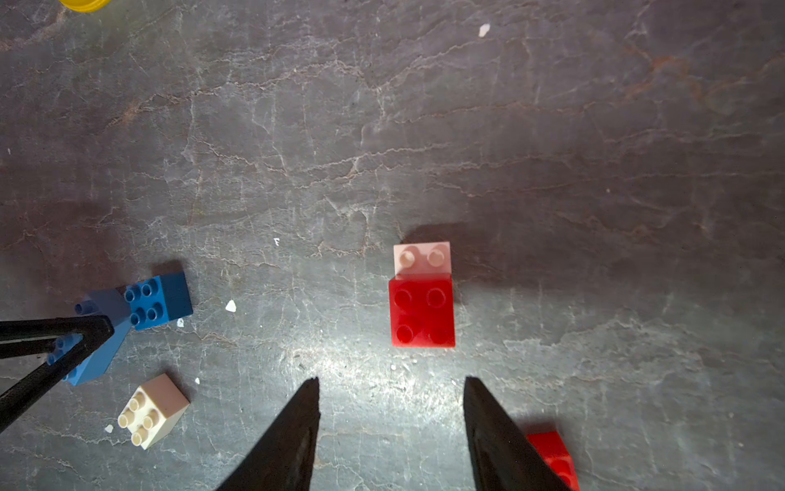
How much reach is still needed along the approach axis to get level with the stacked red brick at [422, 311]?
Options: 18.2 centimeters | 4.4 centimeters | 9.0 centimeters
4.4 centimeters
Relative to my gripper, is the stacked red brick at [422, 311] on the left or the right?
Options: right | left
right
